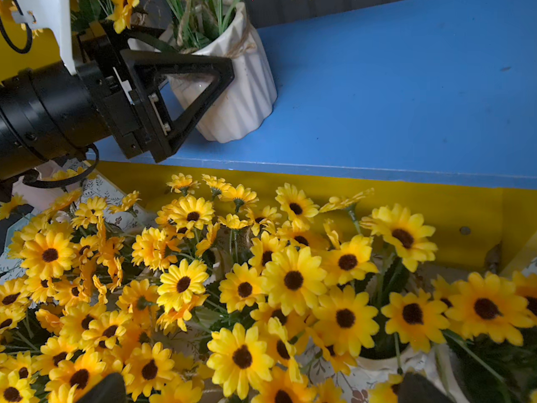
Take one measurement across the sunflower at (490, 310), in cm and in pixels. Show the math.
True size ≈ 3.0 cm
Edge pixels: (487, 333), (495, 275)
Size in pixels = sqrt((495 - 487)^2 + (333 - 275)^2) = 59 px
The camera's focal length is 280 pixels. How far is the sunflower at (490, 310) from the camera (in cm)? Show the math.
Distance from the camera = focal length * true size / size in pixels = 280 * 3.0 / 59 = 14.2 cm
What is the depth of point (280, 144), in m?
0.254
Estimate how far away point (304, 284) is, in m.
0.172
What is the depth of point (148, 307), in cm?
24.9
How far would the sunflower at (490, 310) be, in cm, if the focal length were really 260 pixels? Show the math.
Distance from the camera = focal length * true size / size in pixels = 260 * 3.0 / 59 = 13.2 cm
